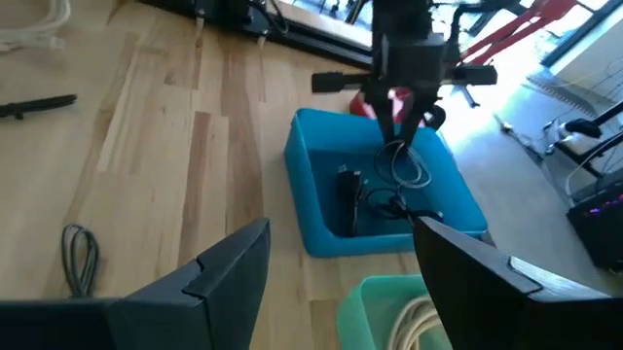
Prompt: How far is the teal bin at pixel (375, 301) from the fingertips, broken down into sideways, up-down and forward-back? Roughly is fine.
Response: right 6 cm, down 21 cm, forward 19 cm

Prompt: How far does the hand need to go straight ahead to be even with the blue bin at pixel (334, 140)? Roughly is fine.
Response: 37 cm

Prompt: For this frame, decide whether the end effector is aligned with the blue bin at pixel (334, 140) to within 4 cm. Reply YES or NO.
Response: NO

